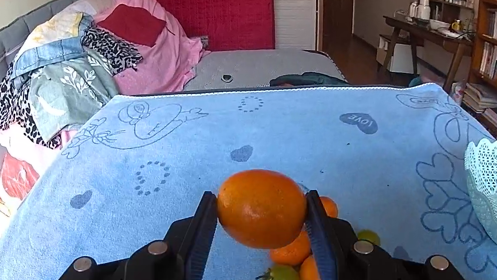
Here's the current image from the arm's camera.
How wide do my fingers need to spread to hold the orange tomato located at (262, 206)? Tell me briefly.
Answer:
The orange tomato located at (262, 206): about 3.8 centimeters.
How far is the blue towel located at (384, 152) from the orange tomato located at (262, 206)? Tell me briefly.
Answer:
31.5 centimeters
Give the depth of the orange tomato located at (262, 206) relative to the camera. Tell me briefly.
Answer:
10.5 centimeters.
